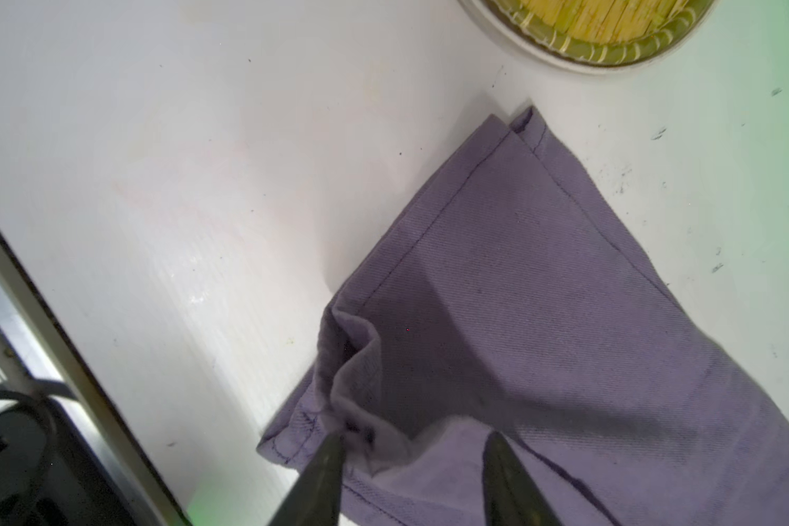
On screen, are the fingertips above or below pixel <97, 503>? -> Above.
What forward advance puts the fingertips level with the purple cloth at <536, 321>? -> About 10.6 centimeters.
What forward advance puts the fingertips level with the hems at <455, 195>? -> About 12.0 centimeters.
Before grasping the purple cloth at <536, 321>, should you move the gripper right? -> Yep.
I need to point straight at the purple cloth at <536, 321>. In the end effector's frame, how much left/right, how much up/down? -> Right by 7.4 centimeters and down by 4.3 centimeters.
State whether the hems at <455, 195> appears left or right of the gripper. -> Right.
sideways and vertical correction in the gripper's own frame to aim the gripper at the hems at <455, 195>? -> Right by 2.4 centimeters and up by 2.5 centimeters.
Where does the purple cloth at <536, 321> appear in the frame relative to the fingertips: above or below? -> Above.
